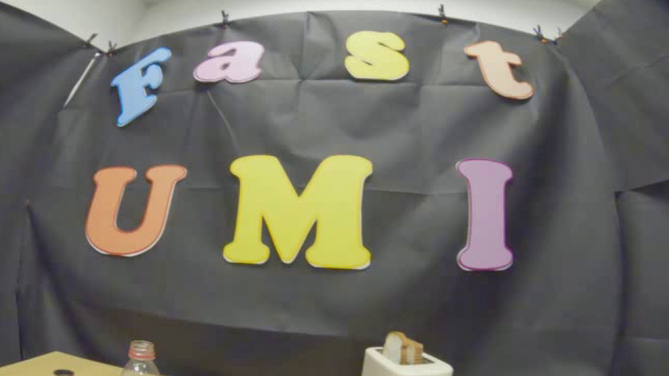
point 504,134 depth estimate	87 centimetres
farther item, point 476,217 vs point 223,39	point 223,39
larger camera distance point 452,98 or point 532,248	point 452,98
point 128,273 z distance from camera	77 centimetres
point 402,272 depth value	78 centimetres
